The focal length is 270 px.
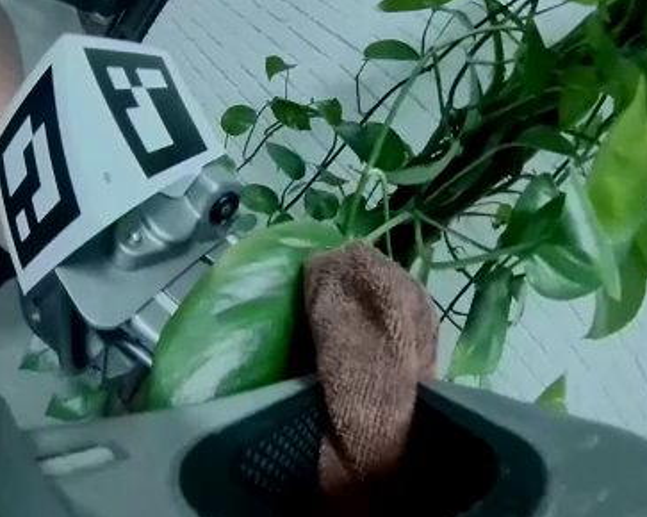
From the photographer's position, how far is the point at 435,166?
0.205 meters

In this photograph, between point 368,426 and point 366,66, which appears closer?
point 368,426

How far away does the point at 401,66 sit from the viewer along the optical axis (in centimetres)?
57.6

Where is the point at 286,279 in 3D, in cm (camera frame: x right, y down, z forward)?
(-1.6, 0.9, 11.4)

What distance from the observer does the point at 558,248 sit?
0.457 feet

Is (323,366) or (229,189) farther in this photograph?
(229,189)

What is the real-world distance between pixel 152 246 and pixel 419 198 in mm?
262

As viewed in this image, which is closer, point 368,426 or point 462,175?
point 368,426

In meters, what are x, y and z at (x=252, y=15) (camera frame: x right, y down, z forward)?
(-0.280, -0.821, 0.727)

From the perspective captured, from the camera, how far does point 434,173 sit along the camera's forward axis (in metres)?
0.203

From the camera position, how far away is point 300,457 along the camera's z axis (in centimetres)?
8.2

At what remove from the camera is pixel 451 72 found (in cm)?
52.8

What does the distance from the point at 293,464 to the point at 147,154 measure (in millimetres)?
114

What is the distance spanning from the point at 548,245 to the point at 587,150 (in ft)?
0.445

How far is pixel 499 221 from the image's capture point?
413 mm

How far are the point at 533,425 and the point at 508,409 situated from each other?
0.038 feet

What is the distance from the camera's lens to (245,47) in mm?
758
